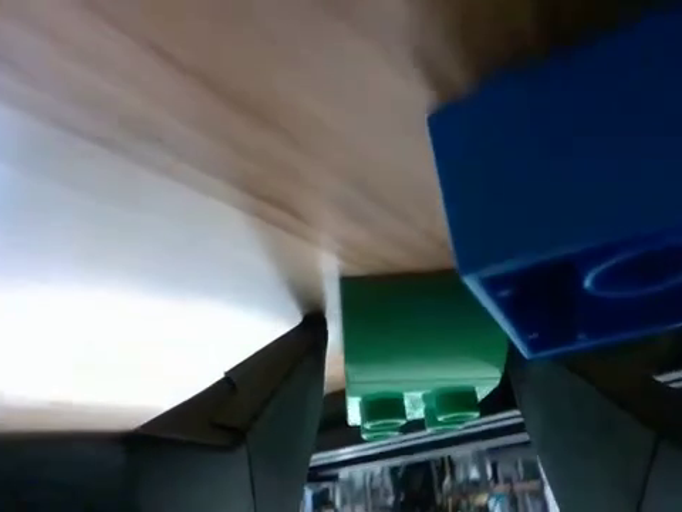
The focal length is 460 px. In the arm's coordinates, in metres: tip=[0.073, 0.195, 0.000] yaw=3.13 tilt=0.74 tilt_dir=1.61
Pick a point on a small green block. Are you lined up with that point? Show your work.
Small green block: pixel (418, 349)
Where the gripper would land, going straight down: (414, 340)
Error right in the image ~ -0.001 m
Error up in the image ~ 0.021 m
Image right, in the arm's axes = (cos(yaw), sin(yaw)) = (cos(3.13), sin(3.13)) = (-1.000, 0.012)
Image up, in the arm's axes = (-sin(yaw), cos(yaw)) = (-0.012, -1.000)
Move = error right * image right + error up * image up = -0.001 * (-1.000, 0.012) + 0.021 * (-0.012, -1.000) = (0.001, -0.021) m
Target = tip + move = (0.073, 0.195) + (0.001, -0.021) = (0.074, 0.174) m
Length of the move = sqrt(0.001**2 + (-0.021)**2) = 0.021 m
Lined up (within 0.02 m)? 0.021 >= 0.02, so no
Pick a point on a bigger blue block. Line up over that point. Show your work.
Bigger blue block: pixel (638, 214)
Where the gripper would land, going straight down: (414, 340)
Error right in the image ~ 0.014 m
Error up in the image ~ 0.070 m
Image right, in the arm's axes = (cos(yaw), sin(yaw)) = (cos(3.13), sin(3.13)) = (-1.000, 0.012)
Image up, in the arm's axes = (-sin(yaw), cos(yaw)) = (-0.012, -1.000)
Move = error right * image right + error up * image up = 0.014 * (-1.000, 0.012) + 0.070 * (-0.012, -1.000) = (-0.015, -0.070) m
Target = tip + move = (0.073, 0.195) + (-0.015, -0.070) = (0.058, 0.125) m
Length of the move = sqrt((-0.015)**2 + (-0.070)**2) = 0.072 m
Lined up before moving (within 0.02 m)? 0.072 >= 0.02, so no
